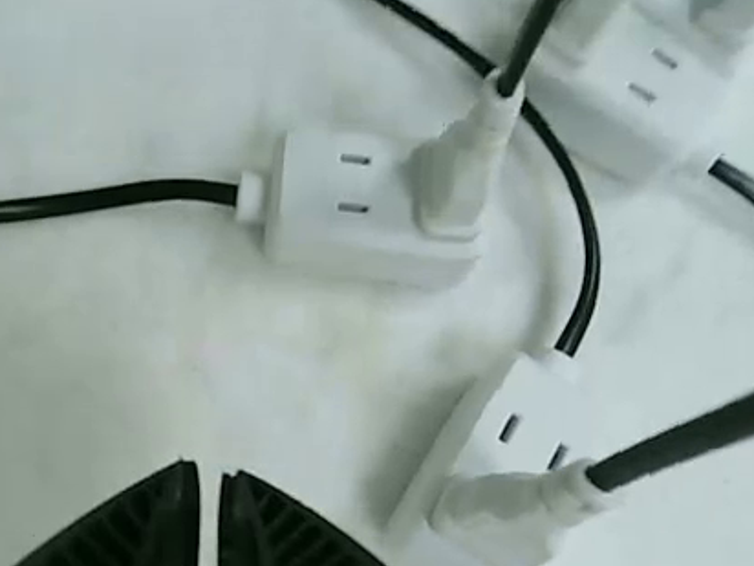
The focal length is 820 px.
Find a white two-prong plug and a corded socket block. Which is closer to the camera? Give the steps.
White two-prong plug: pixel (502, 486), depth ≈ 15.7 cm
Corded socket block: pixel (343, 215), depth ≈ 19.1 cm
Depths: 15.7 < 19.1
Closer to the camera: white two-prong plug
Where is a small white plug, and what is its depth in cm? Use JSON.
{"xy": [456, 165], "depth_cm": 17.5}
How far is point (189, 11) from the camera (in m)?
0.219
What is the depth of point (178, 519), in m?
0.123
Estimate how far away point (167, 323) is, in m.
0.196
